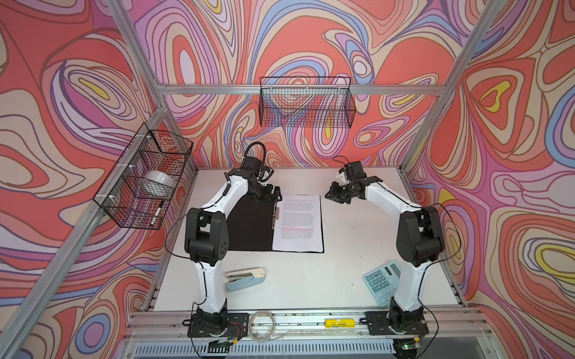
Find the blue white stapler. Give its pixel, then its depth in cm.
(243, 278), 82.3 cm
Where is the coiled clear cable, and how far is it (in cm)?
(269, 336), 71.5 cm
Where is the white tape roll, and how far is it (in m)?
(159, 176), 0.754 m
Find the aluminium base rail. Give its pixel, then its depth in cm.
(451, 323), 76.4 cm
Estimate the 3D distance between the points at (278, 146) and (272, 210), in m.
0.360
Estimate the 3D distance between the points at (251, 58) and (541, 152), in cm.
95.7
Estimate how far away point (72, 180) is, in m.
0.561
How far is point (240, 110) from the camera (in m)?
1.017
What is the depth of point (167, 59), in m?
0.846
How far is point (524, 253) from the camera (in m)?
0.626
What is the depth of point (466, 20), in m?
0.771
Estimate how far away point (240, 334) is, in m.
0.721
